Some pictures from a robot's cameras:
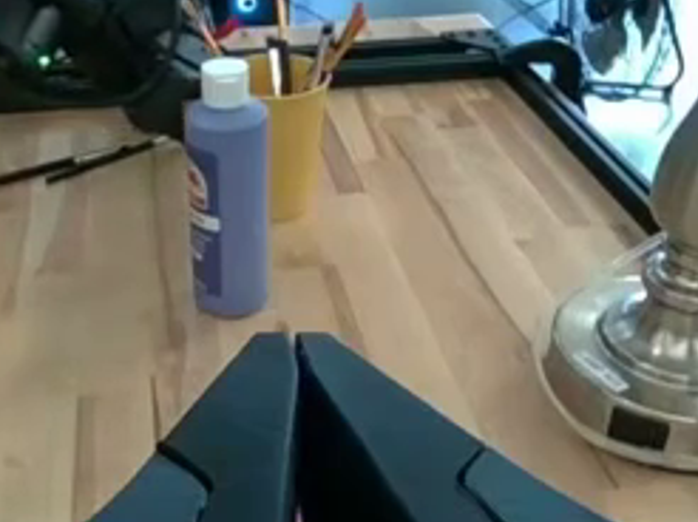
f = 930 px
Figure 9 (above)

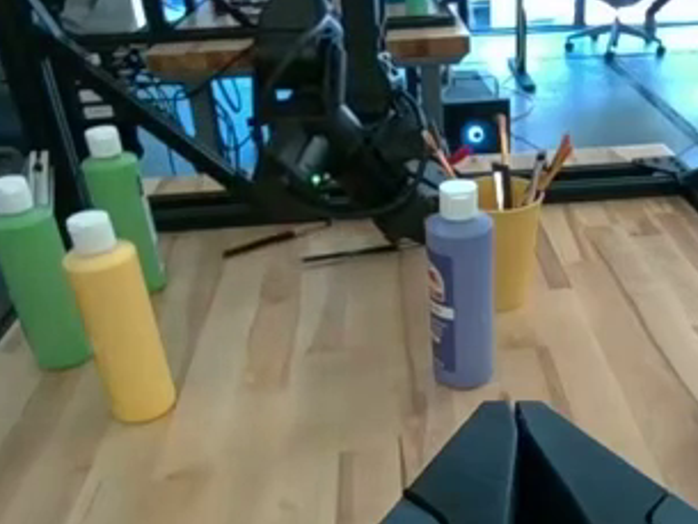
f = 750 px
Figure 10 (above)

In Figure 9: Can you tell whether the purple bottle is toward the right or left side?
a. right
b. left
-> b. left
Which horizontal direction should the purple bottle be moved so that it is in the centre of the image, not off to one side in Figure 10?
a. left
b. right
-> a. left
